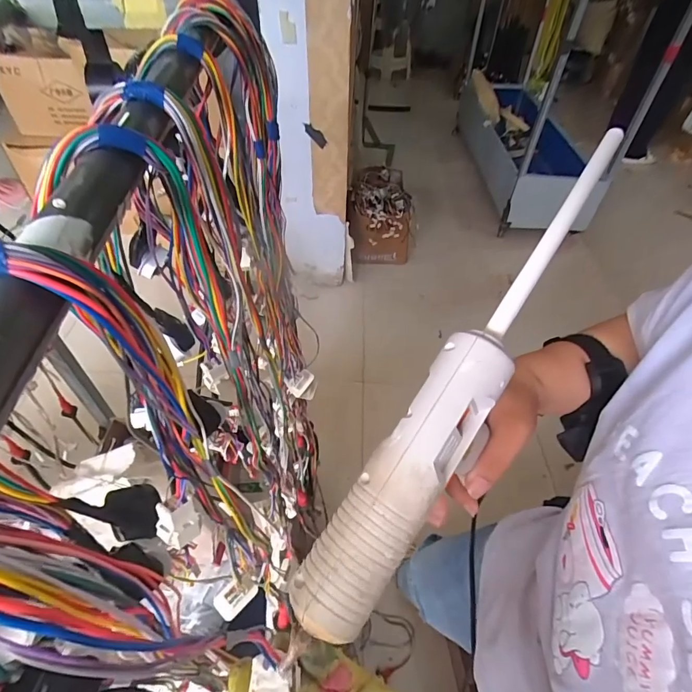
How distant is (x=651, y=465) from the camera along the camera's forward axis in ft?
0.757

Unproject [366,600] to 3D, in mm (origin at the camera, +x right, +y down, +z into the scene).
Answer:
(9, 120, 196)

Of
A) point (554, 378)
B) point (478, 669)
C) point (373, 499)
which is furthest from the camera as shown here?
point (478, 669)

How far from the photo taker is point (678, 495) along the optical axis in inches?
8.47

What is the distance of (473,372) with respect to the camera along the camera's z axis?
0.711 ft

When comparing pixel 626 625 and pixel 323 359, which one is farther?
pixel 323 359

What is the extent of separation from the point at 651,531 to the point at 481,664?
0.278m

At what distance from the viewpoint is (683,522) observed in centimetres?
20.8

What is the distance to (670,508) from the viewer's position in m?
0.215

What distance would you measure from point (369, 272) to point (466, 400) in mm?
1835

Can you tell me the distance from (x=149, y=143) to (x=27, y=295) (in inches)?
4.21

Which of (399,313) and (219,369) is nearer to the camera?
(219,369)

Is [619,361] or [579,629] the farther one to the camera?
[619,361]

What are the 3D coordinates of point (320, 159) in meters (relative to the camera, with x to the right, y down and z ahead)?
(-0.091, -0.671, 1.490)

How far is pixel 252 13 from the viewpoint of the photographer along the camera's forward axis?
1.325 meters

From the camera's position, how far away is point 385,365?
2066 mm

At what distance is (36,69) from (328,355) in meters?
1.755

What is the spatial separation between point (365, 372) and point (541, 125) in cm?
152.8

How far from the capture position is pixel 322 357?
1916 millimetres

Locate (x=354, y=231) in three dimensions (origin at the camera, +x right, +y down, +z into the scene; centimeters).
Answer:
(3.5, -49.5, 178.2)

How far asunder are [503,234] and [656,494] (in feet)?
7.643

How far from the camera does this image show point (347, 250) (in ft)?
5.755

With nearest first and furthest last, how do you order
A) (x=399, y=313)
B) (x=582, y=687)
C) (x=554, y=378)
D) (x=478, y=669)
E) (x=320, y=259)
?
(x=582, y=687)
(x=554, y=378)
(x=478, y=669)
(x=320, y=259)
(x=399, y=313)
